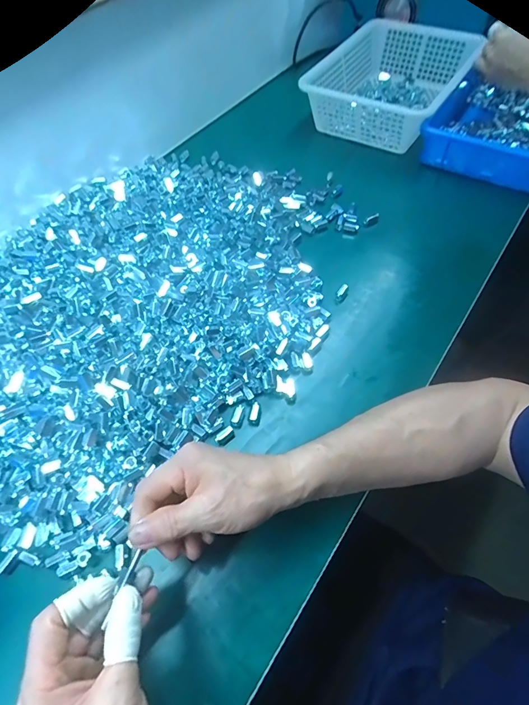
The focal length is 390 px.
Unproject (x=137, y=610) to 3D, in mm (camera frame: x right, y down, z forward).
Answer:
(-87, 175, 269)

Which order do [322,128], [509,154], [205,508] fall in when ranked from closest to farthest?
[205,508] → [509,154] → [322,128]

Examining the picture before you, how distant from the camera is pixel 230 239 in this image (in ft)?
1.892

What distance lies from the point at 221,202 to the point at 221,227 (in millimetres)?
48

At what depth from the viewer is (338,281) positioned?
52.4 centimetres

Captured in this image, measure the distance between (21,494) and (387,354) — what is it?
0.414 m

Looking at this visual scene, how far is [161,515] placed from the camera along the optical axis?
0.292m

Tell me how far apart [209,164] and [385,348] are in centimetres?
45.2

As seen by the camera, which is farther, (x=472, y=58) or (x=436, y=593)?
(x=472, y=58)

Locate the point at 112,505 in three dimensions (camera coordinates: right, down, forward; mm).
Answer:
(-144, 145, 373)

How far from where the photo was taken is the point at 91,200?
0.572m

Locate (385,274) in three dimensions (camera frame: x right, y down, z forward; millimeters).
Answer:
(166, -106, 541)

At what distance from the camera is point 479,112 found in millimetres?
698

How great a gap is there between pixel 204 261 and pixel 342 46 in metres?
0.554

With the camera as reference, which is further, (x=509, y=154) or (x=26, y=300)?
(x=509, y=154)

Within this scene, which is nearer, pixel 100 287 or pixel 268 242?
pixel 100 287

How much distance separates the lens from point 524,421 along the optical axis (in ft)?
1.092

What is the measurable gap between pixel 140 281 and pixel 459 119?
639 mm

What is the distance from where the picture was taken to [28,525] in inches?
14.68

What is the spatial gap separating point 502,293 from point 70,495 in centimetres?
80.7

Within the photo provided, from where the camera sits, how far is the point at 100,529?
364 millimetres

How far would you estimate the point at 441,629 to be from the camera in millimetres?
412

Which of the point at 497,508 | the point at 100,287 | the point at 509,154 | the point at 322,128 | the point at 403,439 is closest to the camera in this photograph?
the point at 403,439
